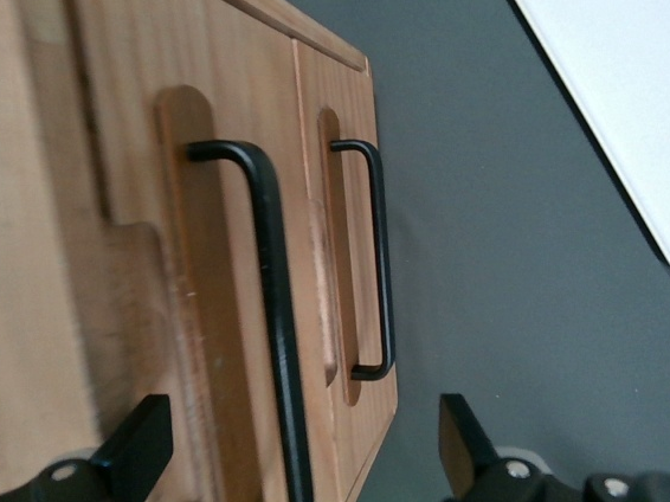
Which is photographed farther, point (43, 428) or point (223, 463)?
point (223, 463)

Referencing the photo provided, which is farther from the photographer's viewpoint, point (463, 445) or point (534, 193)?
point (534, 193)

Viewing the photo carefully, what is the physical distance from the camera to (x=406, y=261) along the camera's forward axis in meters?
0.443

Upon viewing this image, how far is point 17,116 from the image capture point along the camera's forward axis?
119 millimetres

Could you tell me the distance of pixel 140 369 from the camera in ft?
0.483

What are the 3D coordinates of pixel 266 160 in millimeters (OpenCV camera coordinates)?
(-25, -33, 167)

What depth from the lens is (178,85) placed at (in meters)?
0.168

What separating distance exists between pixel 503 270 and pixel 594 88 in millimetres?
164

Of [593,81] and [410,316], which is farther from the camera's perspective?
[410,316]

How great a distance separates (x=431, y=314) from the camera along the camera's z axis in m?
0.445

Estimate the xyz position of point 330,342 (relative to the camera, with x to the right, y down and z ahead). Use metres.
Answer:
(-0.003, 0.061, 0.304)

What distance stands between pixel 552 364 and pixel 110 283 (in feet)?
1.290

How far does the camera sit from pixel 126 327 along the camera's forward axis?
143 mm

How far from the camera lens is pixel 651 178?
13.97 inches

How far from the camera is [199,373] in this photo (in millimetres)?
172

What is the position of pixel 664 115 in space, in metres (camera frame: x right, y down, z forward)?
(0.249, -0.102, 0.343)

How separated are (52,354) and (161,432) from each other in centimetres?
3.9

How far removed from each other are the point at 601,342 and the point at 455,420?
341 millimetres

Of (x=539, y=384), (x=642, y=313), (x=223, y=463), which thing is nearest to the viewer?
(x=223, y=463)

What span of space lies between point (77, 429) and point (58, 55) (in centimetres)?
10.7

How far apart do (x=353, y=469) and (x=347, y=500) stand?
2.4 cm

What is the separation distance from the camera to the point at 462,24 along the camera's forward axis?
1.248ft

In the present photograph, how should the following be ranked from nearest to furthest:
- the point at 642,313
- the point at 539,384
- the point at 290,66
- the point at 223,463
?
the point at 223,463, the point at 290,66, the point at 642,313, the point at 539,384
